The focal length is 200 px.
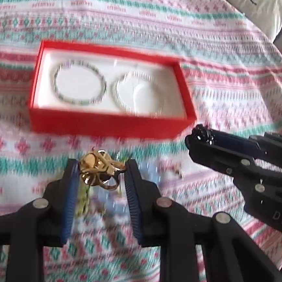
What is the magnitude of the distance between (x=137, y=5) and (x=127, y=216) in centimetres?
38.9

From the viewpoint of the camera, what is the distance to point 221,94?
35.1 cm

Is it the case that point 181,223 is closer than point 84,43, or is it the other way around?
point 181,223

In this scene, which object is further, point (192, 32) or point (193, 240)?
point (192, 32)

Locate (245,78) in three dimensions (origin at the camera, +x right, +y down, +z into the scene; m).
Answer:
(0.255, -0.137, 0.413)

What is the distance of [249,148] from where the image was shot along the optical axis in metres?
0.155

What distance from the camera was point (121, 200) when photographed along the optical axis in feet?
0.686

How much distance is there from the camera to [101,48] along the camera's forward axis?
8.34 inches

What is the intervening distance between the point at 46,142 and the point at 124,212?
0.371ft

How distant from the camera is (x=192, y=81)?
12.61 inches

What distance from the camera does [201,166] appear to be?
26.9cm

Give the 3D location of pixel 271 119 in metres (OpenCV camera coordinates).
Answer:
(0.313, -0.038, 0.400)

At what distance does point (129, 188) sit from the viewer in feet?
0.342

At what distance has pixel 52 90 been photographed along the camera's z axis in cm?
18.5

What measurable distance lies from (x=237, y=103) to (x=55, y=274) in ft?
1.318

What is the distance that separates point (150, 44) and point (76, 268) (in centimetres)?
33.5

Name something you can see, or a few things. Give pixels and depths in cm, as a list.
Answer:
- red box [109,126]: 20.3 cm

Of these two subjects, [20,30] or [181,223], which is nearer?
[181,223]
